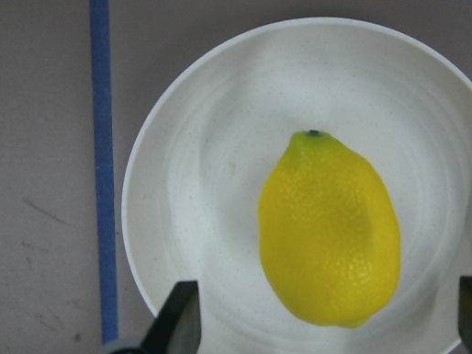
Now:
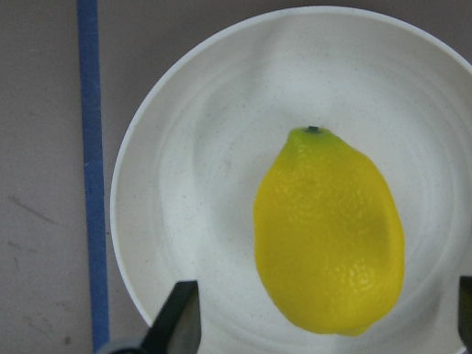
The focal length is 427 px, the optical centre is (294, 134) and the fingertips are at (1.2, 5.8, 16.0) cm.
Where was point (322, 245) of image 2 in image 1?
[323, 240]
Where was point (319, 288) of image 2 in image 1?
[320, 281]
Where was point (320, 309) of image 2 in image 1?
[321, 302]
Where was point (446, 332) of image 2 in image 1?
[442, 325]
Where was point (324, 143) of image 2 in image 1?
[325, 146]
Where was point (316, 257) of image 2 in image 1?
[317, 252]
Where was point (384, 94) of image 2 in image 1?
[380, 99]
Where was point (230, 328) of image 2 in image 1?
[235, 324]
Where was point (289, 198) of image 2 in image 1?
[292, 197]
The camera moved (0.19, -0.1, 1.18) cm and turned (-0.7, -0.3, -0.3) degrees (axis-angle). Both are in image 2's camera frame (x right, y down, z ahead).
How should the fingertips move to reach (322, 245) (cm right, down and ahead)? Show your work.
In image 1: (323, 240)
Lens distortion: small
With the camera's turn undone = (323, 240) rotated by (0.7, 0.3, 0.3) degrees = (325, 235)
Parallax in y = 235 − 245 = -10 px
Pixels from centre = 235 − 134 = 101 px
Depth = (focal length × move down − pixels from centre × move ahead) ÷ parallax = (427 × (-0.1) − 101 × 1.18) ÷ (-10) = (-42.7 − 119.18) ÷ (-10) = -161.88 ÷ (-10) = 16.2 cm
Right of the camera = (x − centre x) × depth ÷ focal length = (322 − 294) × 16.2 ÷ 427 = 1.1 cm
Down from the camera = (y − centre y) × depth ÷ focal length = (245 − 134) × 16.2 ÷ 427 = 4.2 cm
From the fingertips = (right, down, depth) − fingertips = (1.1, 4.2, 16.2) − (1.2, 5.8, 16.0) = (-0.1, -1.6, 0.2) cm
Would closing now pinch that exact spot? maybe
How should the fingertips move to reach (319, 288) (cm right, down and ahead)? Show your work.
In image 1: (320, 281)
Lens distortion: small
With the camera's turn undone = (320, 281) rotated by (0.7, 0.3, 0.3) degrees = (321, 275)
Parallax in y = 275 − 288 = -13 px
Pixels from centre = 275 − 134 = 141 px
Depth = (focal length × move down − pixels from centre × move ahead) ÷ parallax = (427 × (-0.1) − 141 × 1.18) ÷ (-13) = (-42.7 − 166.38) ÷ (-13) = -209.08 ÷ (-13) = 16.1 cm
Right of the camera = (x − centre x) × depth ÷ focal length = (319 − 294) × 16.1 ÷ 427 = 0.9 cm
Down from the camera = (y − centre y) × depth ÷ focal length = (288 − 134) × 16.1 ÷ 427 = 5.8 cm
From the fingertips = (right, down, depth) − fingertips = (0.9, 5.8, 16.1) − (1.2, 5.8, 16.0) = (-0.3, 0.0, 0.1) cm
Would closing now pinch that exact spot? yes
